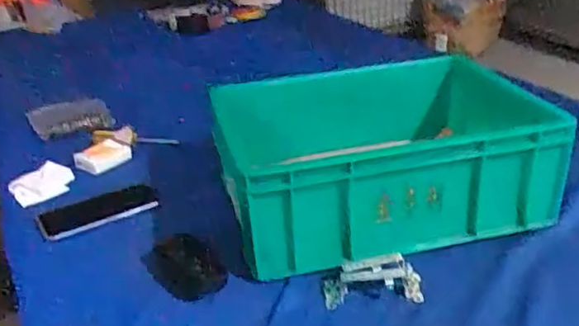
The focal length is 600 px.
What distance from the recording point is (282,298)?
2.220ft

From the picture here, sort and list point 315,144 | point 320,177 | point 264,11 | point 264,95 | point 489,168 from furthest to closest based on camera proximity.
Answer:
point 264,11, point 315,144, point 264,95, point 489,168, point 320,177

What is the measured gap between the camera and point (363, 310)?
2.146ft

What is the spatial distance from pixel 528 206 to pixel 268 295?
0.35 meters

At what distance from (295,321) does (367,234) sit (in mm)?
138

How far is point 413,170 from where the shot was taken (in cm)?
68.5

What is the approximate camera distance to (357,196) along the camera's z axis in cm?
68.7

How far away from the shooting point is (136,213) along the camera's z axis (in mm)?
845

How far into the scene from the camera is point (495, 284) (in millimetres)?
690

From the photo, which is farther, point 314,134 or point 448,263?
point 314,134

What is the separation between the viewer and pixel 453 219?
2.442 feet

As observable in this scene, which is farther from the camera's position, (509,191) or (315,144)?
(315,144)

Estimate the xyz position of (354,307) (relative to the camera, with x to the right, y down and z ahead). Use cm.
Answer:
(7.1, 15.8, 65.7)

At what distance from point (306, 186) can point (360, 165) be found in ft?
0.21

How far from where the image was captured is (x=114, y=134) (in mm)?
1071

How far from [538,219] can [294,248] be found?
12.77 inches

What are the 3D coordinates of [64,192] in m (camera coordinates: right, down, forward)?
(-0.349, 0.046, 0.933)

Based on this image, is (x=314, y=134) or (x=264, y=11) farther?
(x=264, y=11)

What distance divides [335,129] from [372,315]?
0.43 m

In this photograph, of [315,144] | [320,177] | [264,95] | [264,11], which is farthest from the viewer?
[264,11]

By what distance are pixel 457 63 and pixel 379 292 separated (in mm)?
434

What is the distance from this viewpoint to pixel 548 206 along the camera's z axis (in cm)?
77.0

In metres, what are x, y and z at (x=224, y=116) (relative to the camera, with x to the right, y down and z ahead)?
(-0.106, -0.075, 0.982)
